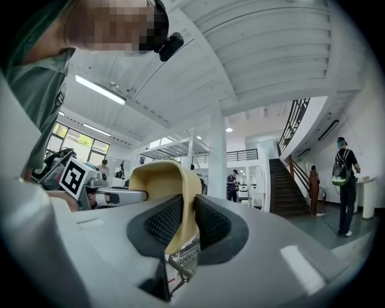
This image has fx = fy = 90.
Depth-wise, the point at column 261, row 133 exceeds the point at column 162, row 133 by 10.0 feet.
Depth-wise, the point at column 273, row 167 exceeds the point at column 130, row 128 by 4.1 feet.
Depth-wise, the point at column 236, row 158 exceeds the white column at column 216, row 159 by 16.9 feet.
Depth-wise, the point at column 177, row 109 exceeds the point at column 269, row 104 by 2.8 feet.
